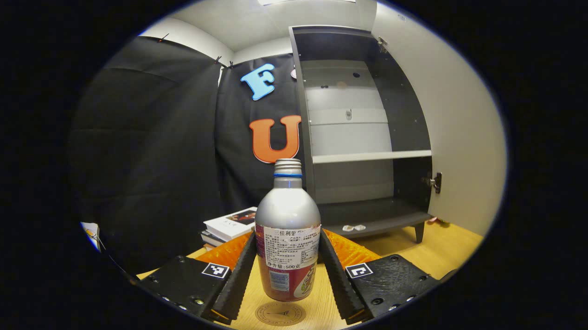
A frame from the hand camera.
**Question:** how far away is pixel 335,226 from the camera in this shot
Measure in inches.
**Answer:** 13.4 in

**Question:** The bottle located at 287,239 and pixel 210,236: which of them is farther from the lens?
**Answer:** Pixel 210,236

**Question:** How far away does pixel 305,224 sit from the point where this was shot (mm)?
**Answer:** 108 mm

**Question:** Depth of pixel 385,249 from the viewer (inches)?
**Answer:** 13.4 in

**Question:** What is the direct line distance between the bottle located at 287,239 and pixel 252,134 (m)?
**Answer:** 0.785 m

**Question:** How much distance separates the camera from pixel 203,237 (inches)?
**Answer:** 14.7 in

